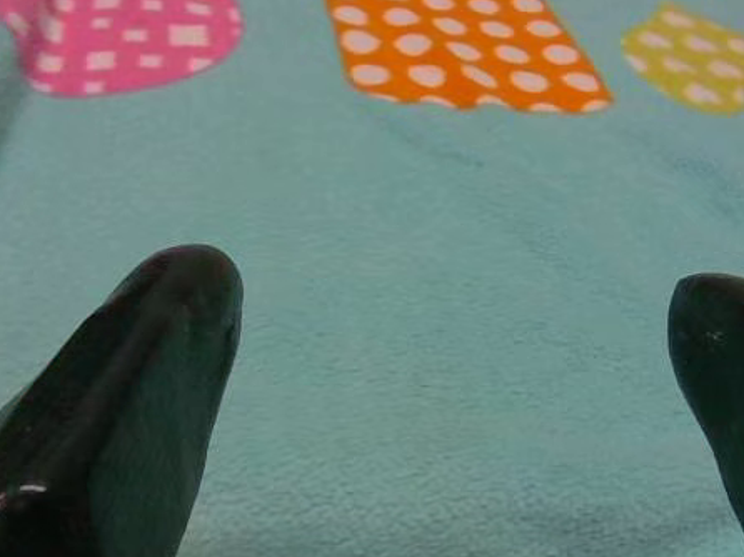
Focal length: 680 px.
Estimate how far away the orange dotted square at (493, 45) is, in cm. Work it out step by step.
True size: about 13.7 cm
Endpoints: (336, 33), (582, 52)
Size in pixels = sqrt((582 - 336)^2 + (52 - 33)^2) = 247 px
Depth = focal length * true size / size in pixels = 680 * 13.7 / 247 = 37.7 cm
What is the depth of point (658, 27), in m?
0.42
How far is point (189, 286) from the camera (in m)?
0.08
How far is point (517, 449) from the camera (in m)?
0.20
